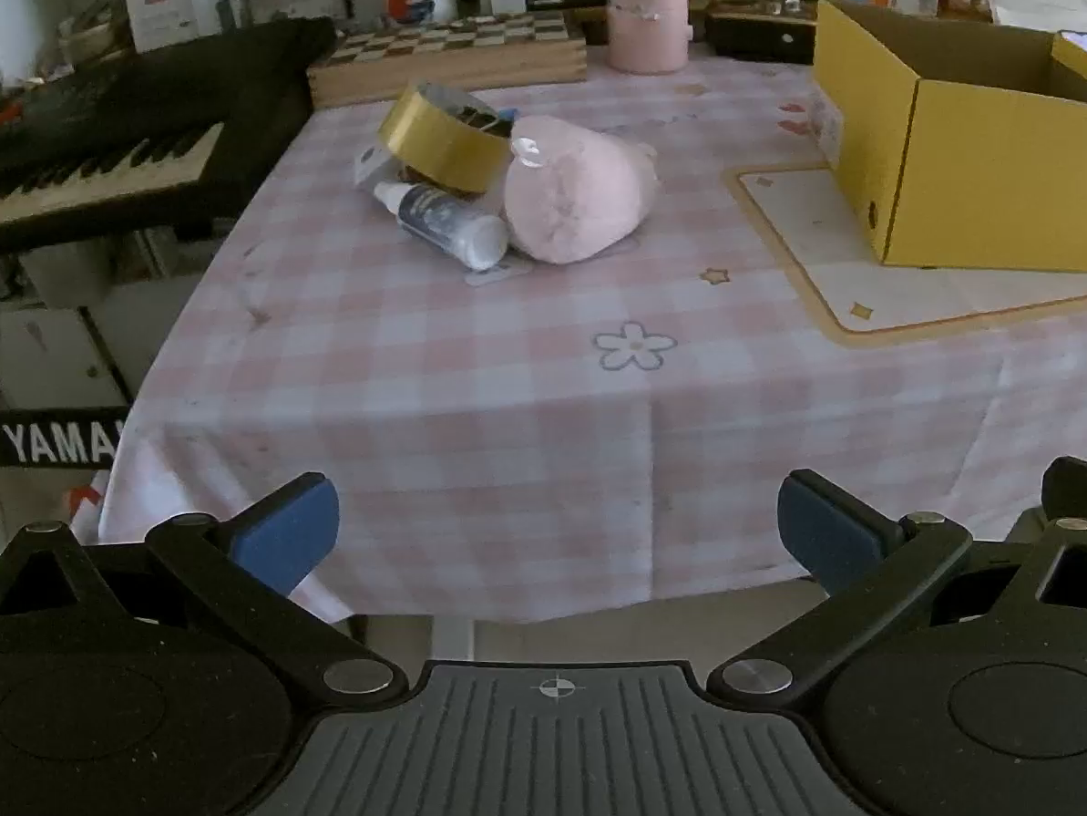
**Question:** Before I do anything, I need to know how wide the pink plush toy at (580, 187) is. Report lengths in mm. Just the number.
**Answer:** 80

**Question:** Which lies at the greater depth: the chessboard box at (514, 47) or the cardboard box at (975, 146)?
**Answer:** chessboard box

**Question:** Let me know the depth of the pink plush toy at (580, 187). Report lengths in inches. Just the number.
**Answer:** 13.7

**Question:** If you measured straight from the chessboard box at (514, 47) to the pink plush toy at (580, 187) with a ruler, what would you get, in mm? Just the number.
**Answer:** 348

